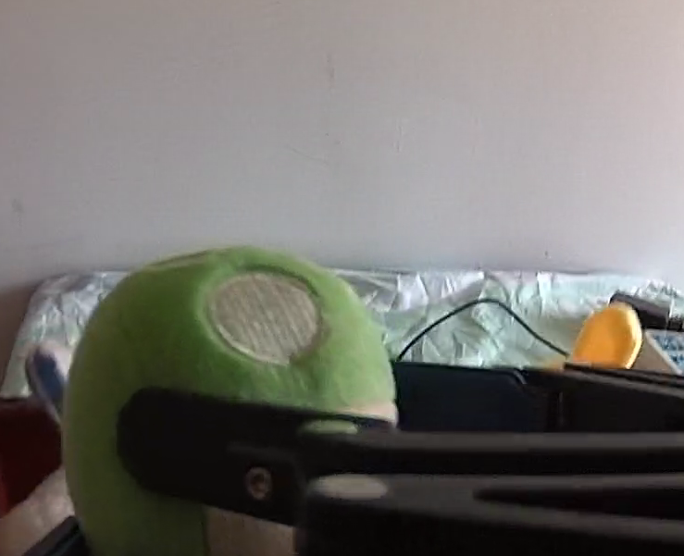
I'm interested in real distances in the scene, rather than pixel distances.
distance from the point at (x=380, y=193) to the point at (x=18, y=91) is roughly 35.9 centimeters
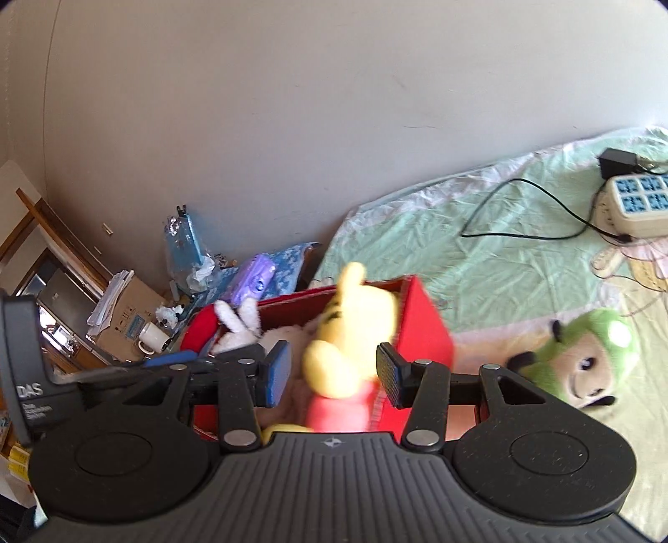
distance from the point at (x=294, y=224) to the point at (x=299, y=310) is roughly 52.7 centimeters
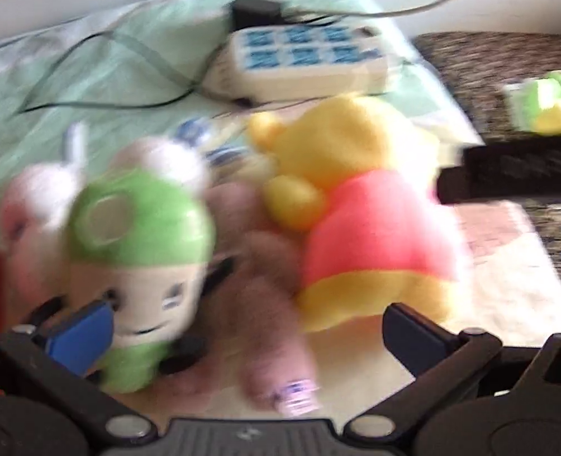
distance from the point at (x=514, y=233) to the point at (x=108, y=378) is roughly 31.6 centimeters
